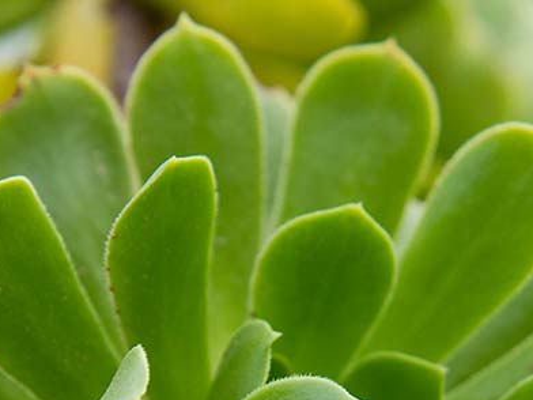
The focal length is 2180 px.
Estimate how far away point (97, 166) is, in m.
0.411
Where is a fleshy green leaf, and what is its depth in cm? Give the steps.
Location: (215, 128)
Edges: (184, 19), (220, 348)
Size in the image = √((220 - 184)² + (348 - 19)²) = 331 px
Actual size ≈ 6.3 cm
Depth = focal length × actual size / size in the image = 2180 × 6.3 / 331 = 41.5 cm
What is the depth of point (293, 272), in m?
0.387
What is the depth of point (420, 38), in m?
0.517
